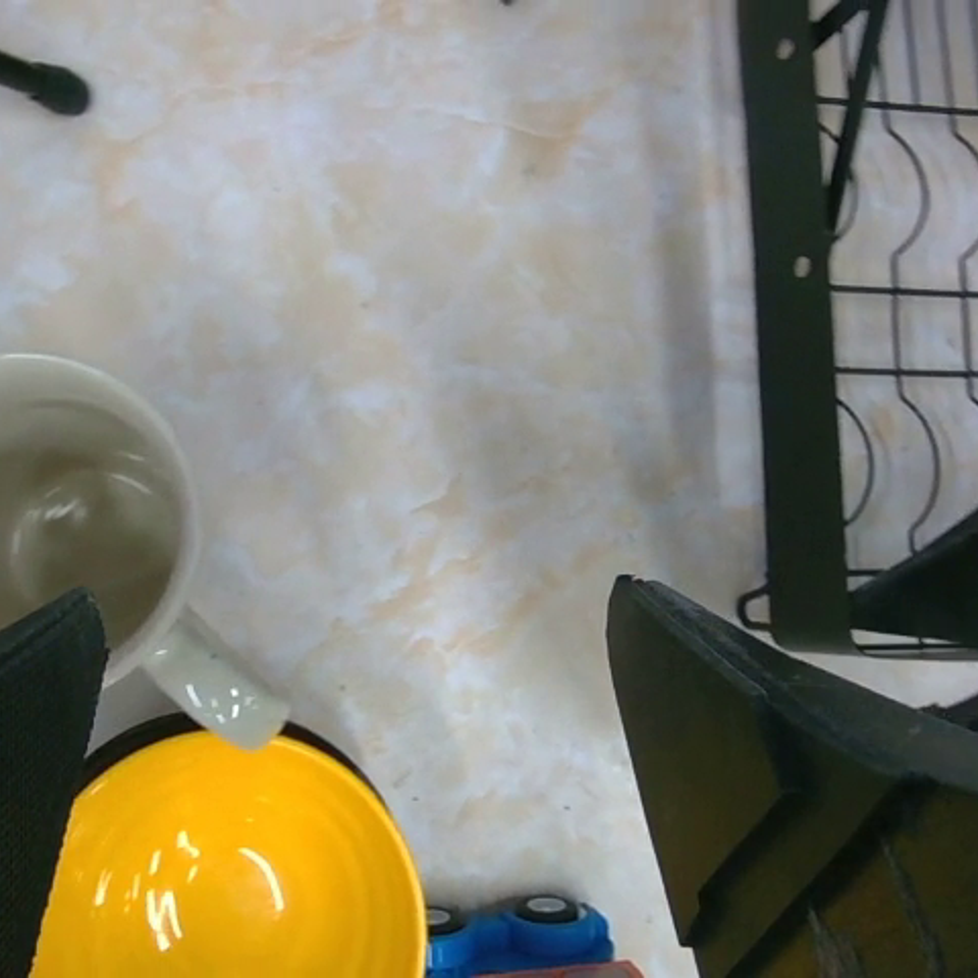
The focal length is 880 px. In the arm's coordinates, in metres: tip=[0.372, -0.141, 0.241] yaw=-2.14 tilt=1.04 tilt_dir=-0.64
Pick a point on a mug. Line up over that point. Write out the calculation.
Mug: at (7, 498)
Going straight down, the gripper lands at: (296, 625)
Gap right in the image ≈ -0.114 m
Gap up in the image ≈ 0.047 m
Image right, in the arm's axes = (cos(yaw), sin(yaw)) = (cos(-2.14), sin(-2.14)) = (-0.539, -0.842)
Image up, in the arm's axes = (-sin(yaw), cos(yaw)) = (0.842, -0.539)
Move = gap right · image right + gap up · image up = -0.114 · (-0.539, -0.842) + 0.047 · (0.842, -0.539) = (0.101, 0.071) m
Goal = tip + move = (0.372, -0.141) + (0.101, 0.071) = (0.473, -0.070) m
Distance to move = √(0.101² + 0.071²) = 0.123 m
Already lined up (within 0.02 m)? 0.123 ≥ 0.02, so no
